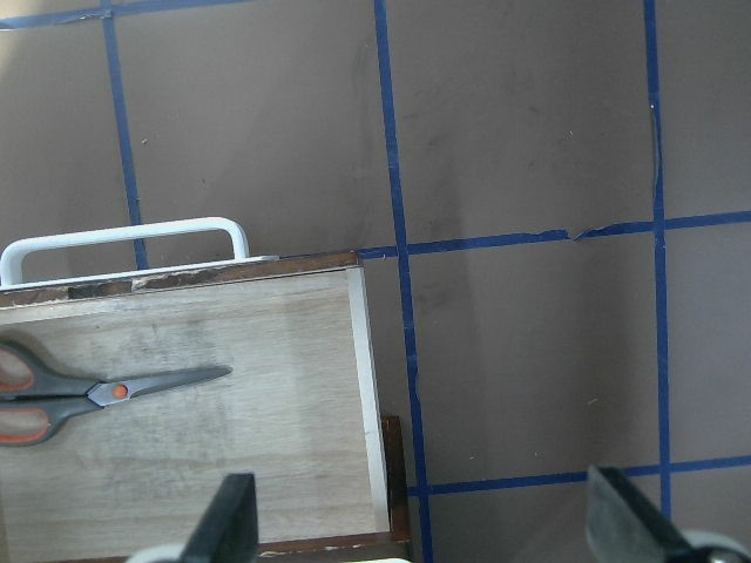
If the gripper moves 0.1 m in the direction it points, is it still short of the blade @ (113,392), or not?
[a] No
[b] Yes
b
Before grasping the white handle @ (12,260), what lateral and vertical alignment move is needed?
[a] right by 0.260 m, up by 0.051 m
[b] left by 0.260 m, down by 0.051 m
[c] left by 0.260 m, up by 0.051 m
[d] right by 0.260 m, down by 0.051 m
c
is the scissors @ (40,398) left of the jaws
[a] No
[b] Yes
b
tcp to the white handle @ (12,260) along the approach axis, how far
[a] 0.208 m
[b] 0.056 m
[c] 0.029 m
[d] 0.108 m
a
How far back from the lens is the scissors @ (40,398)?
[a] 0.182 m
[b] 0.870 m
[c] 0.398 m
[d] 0.083 m
c
